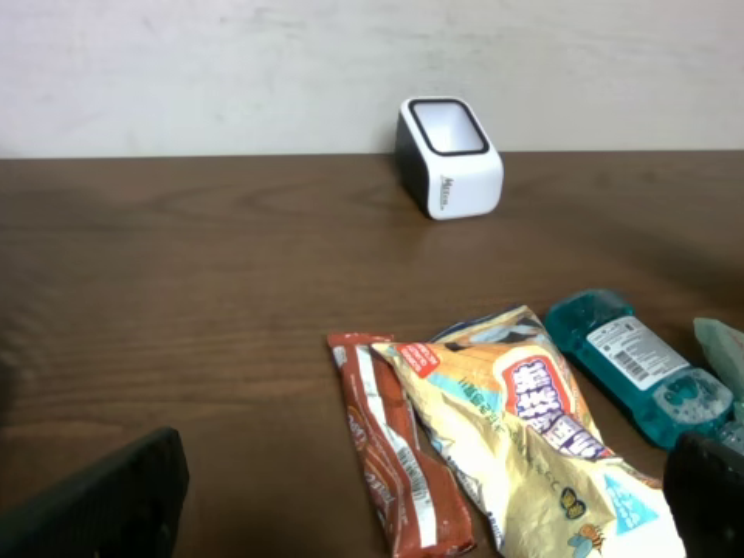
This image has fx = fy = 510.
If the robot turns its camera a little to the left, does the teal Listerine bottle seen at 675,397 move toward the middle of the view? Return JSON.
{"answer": "no"}
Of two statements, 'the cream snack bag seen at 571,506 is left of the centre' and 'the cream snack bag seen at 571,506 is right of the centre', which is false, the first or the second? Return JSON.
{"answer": "the first"}
